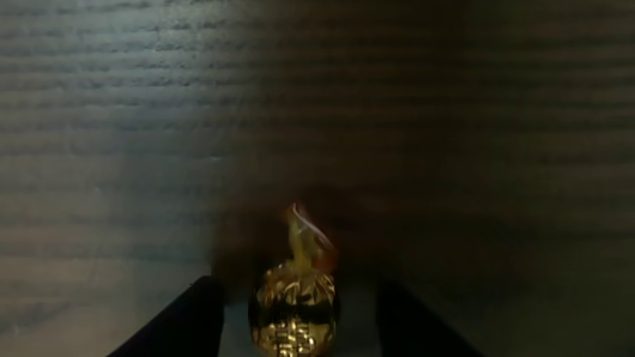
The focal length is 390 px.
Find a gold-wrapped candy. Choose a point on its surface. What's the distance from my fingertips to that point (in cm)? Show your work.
Where the fingertips would meet: at (305, 280), depth ≈ 9.9 cm
Gold-wrapped candy: at (295, 303), depth ≈ 8.5 cm
Forward = object depth - fingertip depth = 8.5 - 9.9 = -1.4 cm
Right of the fingertips ≈ -0.2 cm
Down from the fingertips ≈ 0.1 cm
Straight-line distance = sqrt(forward^2 + right^2 + down^2) = sqrt((-1.4)^2 + (-0.2)^2 + 0.1^2) = 1.4 cm
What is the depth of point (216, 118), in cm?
8.7
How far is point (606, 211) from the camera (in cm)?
9.4
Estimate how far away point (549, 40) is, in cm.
8.3
